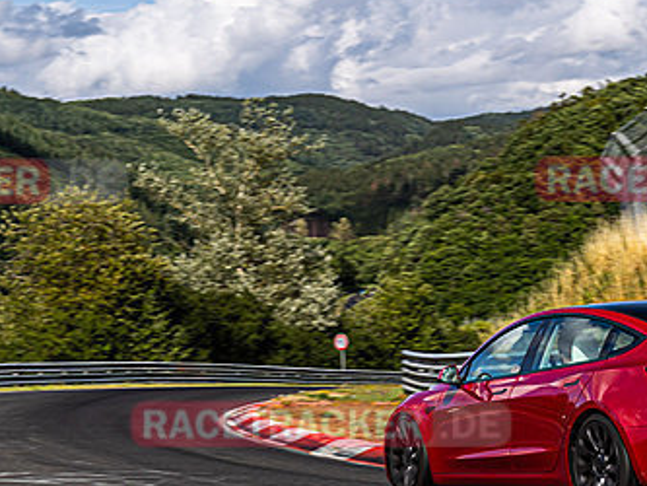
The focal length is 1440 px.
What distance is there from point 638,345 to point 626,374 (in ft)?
0.82

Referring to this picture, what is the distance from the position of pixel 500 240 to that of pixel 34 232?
81.0 feet

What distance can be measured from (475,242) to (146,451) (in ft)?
178

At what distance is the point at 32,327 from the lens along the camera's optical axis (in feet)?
217

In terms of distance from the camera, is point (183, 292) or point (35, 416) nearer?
point (35, 416)

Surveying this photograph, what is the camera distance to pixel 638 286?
72.0 ft

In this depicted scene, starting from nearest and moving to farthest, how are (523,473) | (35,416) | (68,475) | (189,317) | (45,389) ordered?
(523,473), (68,475), (35,416), (45,389), (189,317)

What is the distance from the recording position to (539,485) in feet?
33.4

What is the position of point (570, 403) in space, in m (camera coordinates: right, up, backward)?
(1.68, -1.09, -9.76)

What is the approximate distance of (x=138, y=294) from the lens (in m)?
70.7

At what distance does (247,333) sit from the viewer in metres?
71.6

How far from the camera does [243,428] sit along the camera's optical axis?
21.4m

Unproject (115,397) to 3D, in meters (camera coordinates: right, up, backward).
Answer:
(-4.88, -3.63, -33.76)

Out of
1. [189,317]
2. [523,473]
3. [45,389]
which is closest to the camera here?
[523,473]

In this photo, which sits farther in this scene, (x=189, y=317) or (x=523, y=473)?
(x=189, y=317)

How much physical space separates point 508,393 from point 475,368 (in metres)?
0.78

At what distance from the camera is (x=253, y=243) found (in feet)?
256

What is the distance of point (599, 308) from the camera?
10.3m

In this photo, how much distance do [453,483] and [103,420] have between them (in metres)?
13.1

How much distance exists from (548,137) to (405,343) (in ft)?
62.6

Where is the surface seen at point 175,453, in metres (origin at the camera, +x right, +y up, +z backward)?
(-1.65, -2.36, -16.09)

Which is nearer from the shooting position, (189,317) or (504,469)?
(504,469)

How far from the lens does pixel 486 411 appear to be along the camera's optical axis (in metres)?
10.7
